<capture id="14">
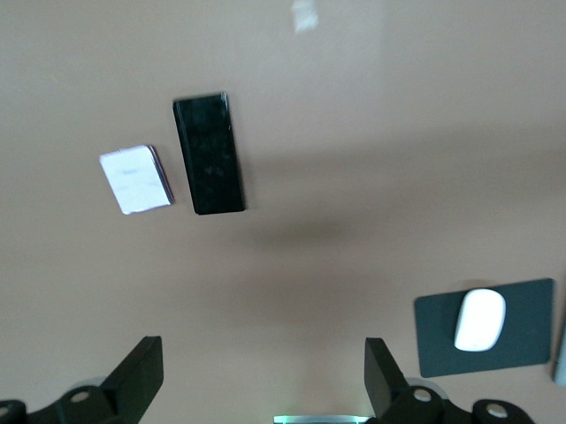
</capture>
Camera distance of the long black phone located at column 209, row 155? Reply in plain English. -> 455 mm or so.
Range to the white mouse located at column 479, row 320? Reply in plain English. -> Close to 506 mm.
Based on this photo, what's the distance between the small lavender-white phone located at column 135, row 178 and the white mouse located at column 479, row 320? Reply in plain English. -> It's about 535 mm.
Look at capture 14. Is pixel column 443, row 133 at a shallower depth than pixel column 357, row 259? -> Yes
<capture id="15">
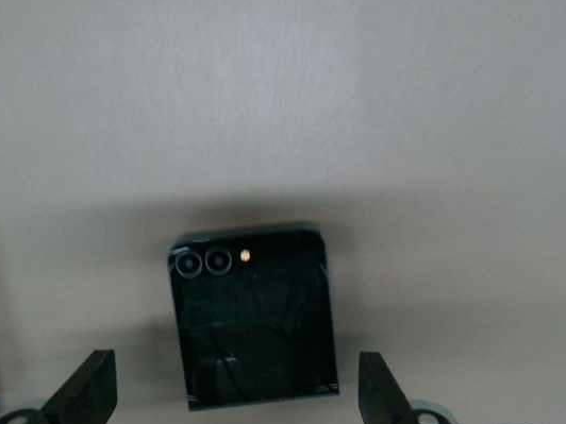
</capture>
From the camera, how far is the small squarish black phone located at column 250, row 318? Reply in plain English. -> Its depth is about 182 mm.
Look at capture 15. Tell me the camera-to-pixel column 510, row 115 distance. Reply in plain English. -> About 191 mm from the camera.
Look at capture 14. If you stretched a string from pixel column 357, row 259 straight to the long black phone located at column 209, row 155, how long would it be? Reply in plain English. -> Around 258 mm.
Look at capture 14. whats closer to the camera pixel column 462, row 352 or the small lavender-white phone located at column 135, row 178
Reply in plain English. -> The small lavender-white phone located at column 135, row 178 is closer.
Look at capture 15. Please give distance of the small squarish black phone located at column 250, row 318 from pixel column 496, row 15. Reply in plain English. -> I'd say 172 mm.
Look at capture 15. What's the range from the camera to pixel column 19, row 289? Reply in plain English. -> 189 mm.
